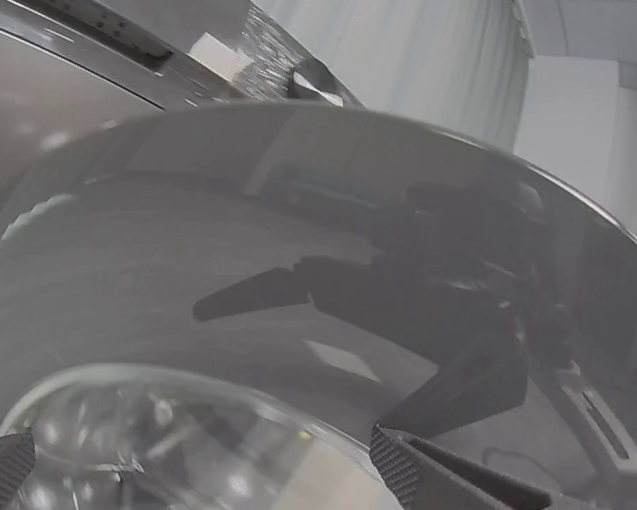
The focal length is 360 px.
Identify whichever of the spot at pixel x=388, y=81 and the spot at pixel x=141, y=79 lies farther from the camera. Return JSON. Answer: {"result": "spot at pixel x=388, y=81"}
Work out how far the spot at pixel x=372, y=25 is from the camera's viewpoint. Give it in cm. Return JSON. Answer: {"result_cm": 116.3}
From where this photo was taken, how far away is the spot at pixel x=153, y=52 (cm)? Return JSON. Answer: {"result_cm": 20.1}
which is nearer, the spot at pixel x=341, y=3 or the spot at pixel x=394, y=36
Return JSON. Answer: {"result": "spot at pixel x=341, y=3"}
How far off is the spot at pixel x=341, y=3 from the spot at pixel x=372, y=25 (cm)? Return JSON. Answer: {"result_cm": 16.8}
